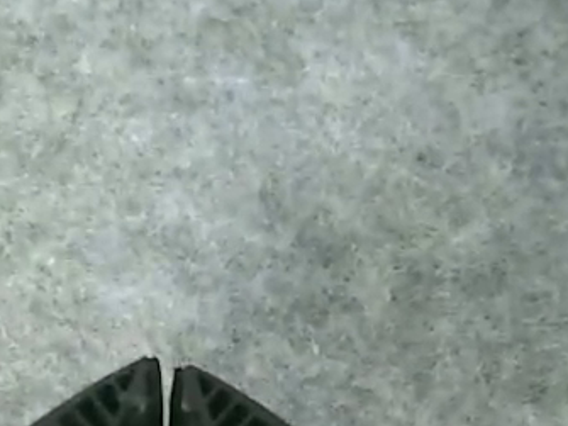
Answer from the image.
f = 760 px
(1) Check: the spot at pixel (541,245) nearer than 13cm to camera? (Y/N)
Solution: N
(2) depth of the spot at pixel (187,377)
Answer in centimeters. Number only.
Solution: 12.5
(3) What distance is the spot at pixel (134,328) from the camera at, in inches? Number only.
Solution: 6.5
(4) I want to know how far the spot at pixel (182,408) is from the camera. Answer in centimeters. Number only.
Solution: 11.7
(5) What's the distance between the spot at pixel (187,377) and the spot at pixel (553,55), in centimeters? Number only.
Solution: 10.5
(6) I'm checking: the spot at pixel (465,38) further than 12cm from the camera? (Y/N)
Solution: Y
